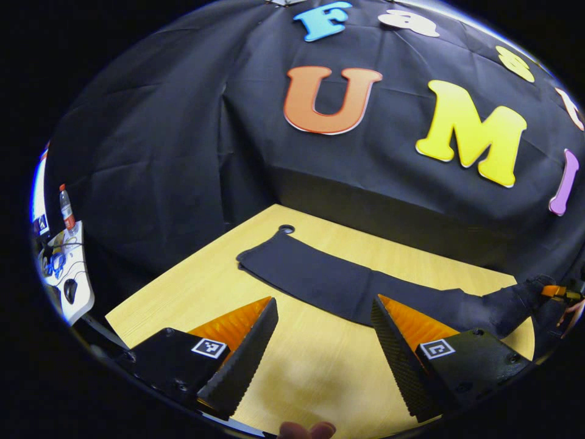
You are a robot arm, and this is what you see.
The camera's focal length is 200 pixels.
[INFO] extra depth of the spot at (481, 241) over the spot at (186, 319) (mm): 139
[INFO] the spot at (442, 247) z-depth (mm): 526
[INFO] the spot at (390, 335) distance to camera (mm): 86
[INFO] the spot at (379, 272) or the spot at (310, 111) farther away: spot at (310, 111)
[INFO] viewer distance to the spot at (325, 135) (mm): 543
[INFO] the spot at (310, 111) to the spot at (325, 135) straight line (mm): 110
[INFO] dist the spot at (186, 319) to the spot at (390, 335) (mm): 361
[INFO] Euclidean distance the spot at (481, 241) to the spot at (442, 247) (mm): 154
